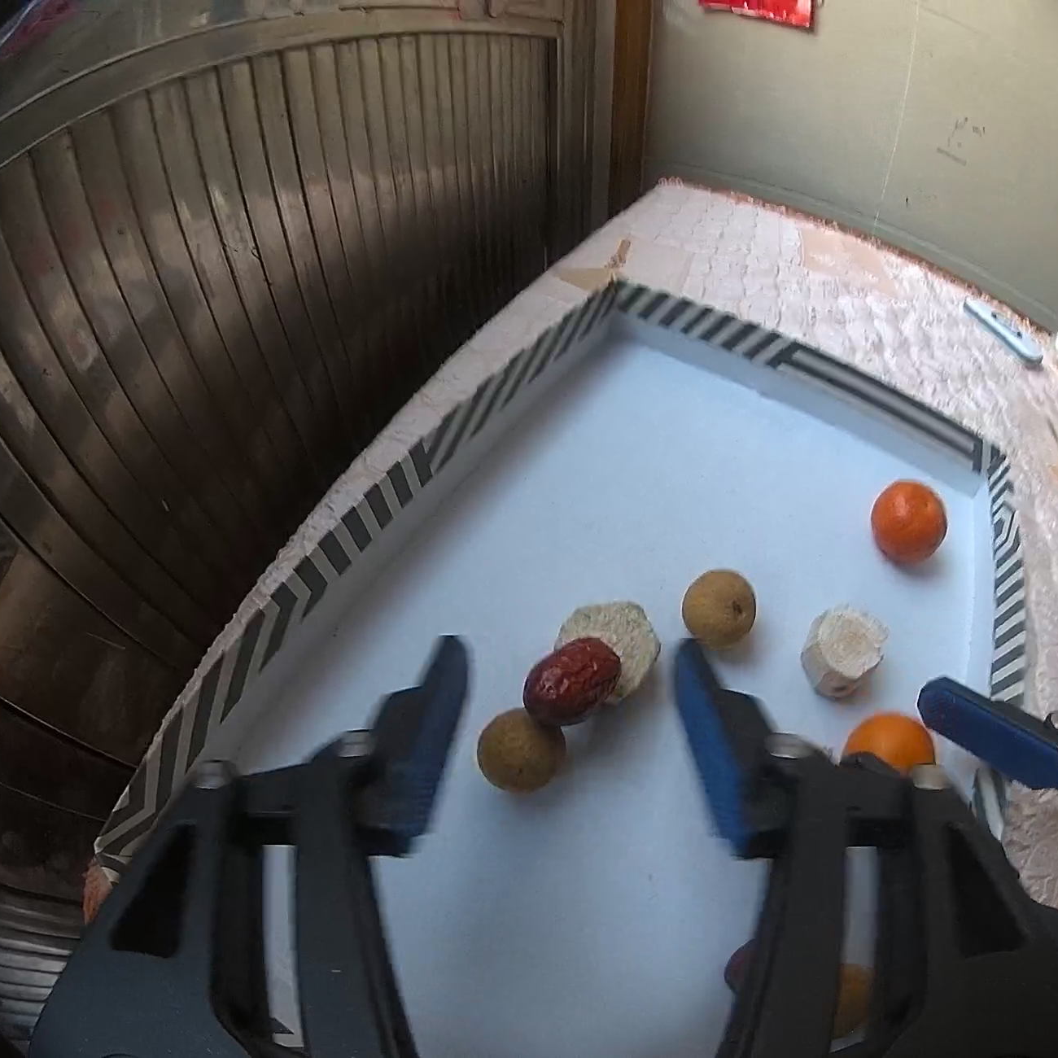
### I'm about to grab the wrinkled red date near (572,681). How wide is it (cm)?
Approx. 1.8 cm

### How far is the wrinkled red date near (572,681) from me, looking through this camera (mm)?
Approx. 119 mm

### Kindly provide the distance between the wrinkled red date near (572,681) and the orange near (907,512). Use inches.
Approx. 5.7 in

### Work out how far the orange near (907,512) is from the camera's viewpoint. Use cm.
Approx. 16.2 cm

